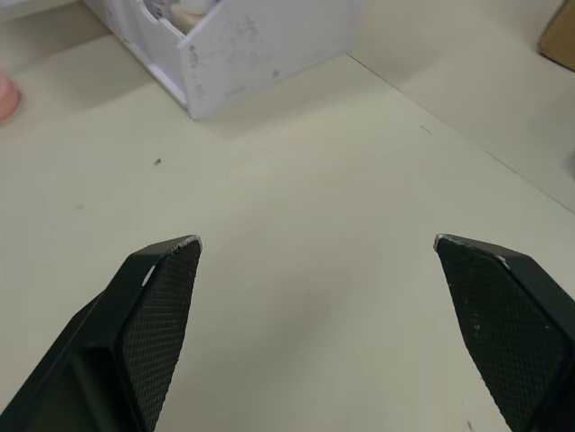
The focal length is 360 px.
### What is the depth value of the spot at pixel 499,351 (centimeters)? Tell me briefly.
7.3 cm or so.

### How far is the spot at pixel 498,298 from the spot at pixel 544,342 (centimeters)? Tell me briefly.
Roughly 1.3 cm in a straight line.

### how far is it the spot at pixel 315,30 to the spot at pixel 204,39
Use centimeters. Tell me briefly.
It comes to 11.5 cm.

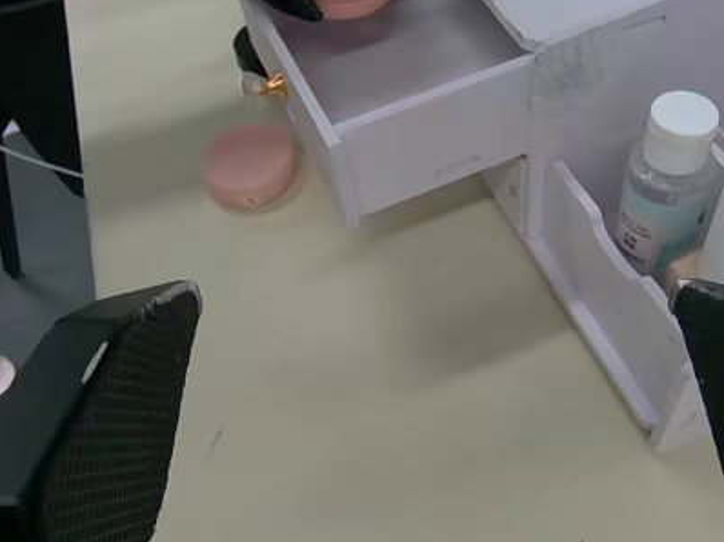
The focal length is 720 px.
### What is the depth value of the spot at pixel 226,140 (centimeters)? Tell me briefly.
42.0 cm or so.

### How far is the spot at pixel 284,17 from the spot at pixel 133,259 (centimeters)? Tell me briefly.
Roughly 15.0 cm in a straight line.

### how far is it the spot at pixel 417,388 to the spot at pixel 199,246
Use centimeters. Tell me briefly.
It comes to 14.5 cm.

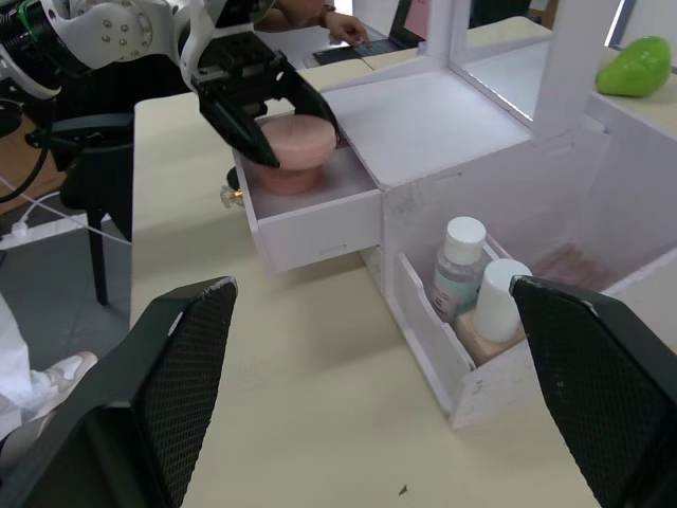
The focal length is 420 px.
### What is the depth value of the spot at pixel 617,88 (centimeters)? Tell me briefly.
55.6 cm or so.

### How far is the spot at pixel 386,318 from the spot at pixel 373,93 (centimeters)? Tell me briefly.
Roughly 19.5 cm in a straight line.

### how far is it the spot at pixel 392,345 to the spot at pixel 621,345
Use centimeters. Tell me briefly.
It comes to 26.8 cm.

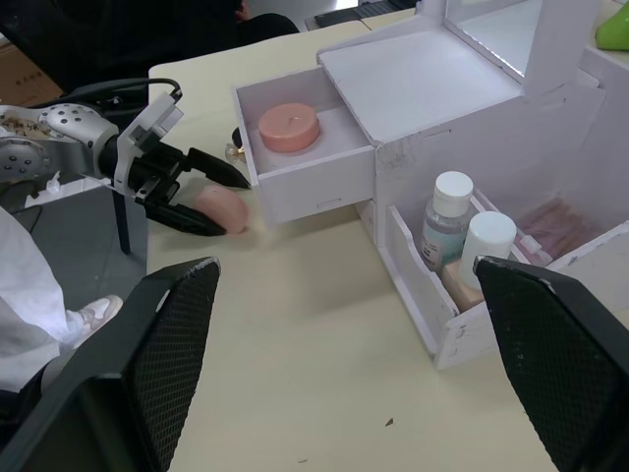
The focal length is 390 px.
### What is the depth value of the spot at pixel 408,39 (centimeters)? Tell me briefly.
36.1 cm or so.

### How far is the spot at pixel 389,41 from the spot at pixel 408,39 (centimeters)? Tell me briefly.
Roughly 1.7 cm in a straight line.

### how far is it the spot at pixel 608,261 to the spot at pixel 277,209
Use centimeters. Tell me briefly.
It comes to 21.2 cm.

